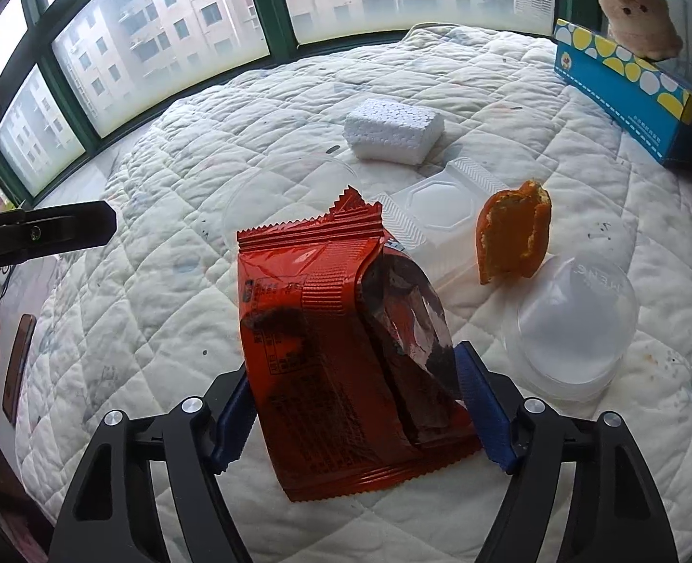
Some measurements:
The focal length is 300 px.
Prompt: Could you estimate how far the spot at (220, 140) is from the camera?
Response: 0.290 meters

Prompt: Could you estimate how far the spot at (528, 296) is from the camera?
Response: 0.124 meters

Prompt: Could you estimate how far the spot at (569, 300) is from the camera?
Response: 0.117 meters

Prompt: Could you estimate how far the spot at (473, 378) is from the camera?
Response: 0.087 meters

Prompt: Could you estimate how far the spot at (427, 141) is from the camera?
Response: 0.184 meters

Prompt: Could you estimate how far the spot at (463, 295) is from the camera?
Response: 0.134 meters

